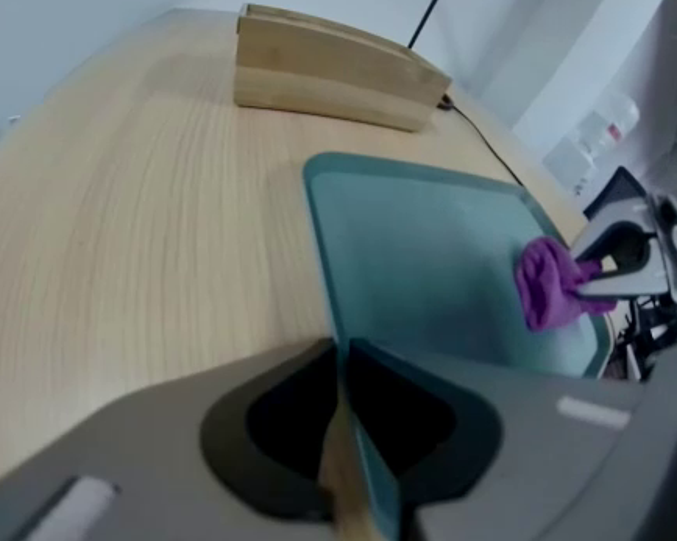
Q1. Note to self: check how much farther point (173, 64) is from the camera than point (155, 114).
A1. 4.0cm

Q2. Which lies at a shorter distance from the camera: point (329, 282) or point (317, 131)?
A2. Point (329, 282)

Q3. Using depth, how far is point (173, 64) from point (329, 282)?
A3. 31.9cm

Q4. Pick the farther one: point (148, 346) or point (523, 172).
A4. Point (523, 172)

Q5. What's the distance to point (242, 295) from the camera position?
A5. 11.1cm

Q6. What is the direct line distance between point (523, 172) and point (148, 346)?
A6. 57.3cm

